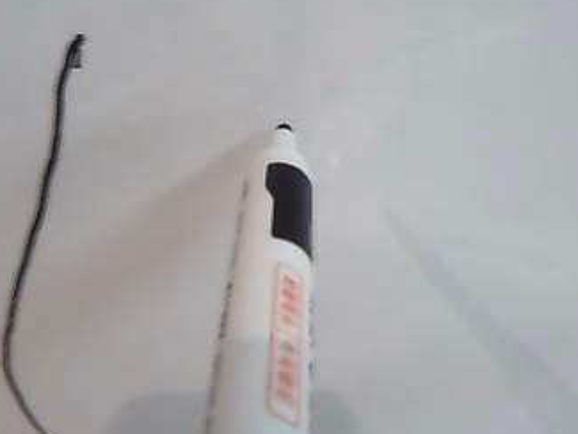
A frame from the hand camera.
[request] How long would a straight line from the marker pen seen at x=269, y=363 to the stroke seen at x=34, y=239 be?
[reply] 16.6 cm
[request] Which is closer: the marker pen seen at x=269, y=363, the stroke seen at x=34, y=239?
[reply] the marker pen
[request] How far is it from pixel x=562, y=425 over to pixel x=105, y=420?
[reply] 15.4 cm
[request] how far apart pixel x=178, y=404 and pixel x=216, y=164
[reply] 9.1 cm
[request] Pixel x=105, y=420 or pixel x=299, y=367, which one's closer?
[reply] pixel x=299, y=367
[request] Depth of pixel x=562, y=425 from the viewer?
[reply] 21.9 cm
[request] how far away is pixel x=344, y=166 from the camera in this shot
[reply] 20.9 cm
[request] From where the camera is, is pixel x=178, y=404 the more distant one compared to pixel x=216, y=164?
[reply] yes
